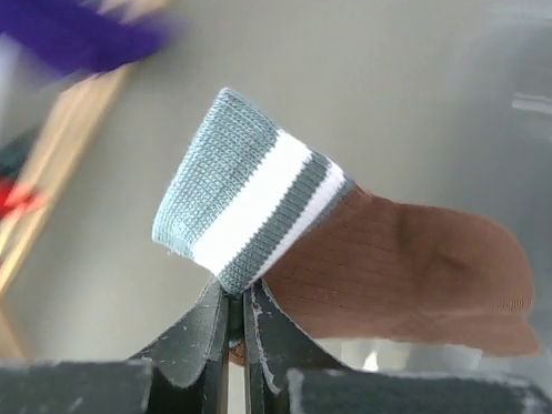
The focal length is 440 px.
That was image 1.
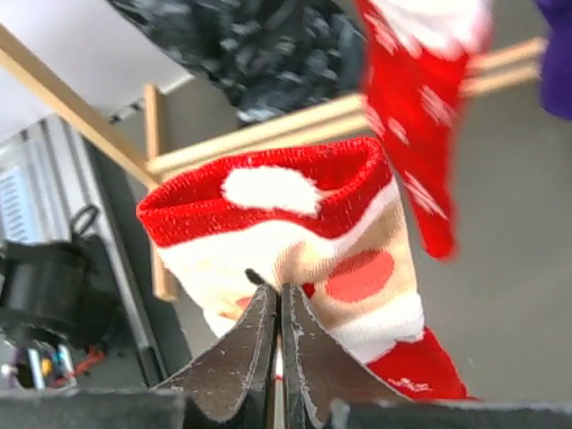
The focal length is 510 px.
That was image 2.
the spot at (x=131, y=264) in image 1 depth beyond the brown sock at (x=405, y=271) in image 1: 35.4 centimetres
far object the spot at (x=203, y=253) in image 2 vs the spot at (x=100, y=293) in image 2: The spot at (x=100, y=293) in image 2
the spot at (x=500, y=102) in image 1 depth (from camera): 35.5 centimetres
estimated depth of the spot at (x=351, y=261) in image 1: 16.0 centimetres
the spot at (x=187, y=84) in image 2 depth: 64.0 centimetres
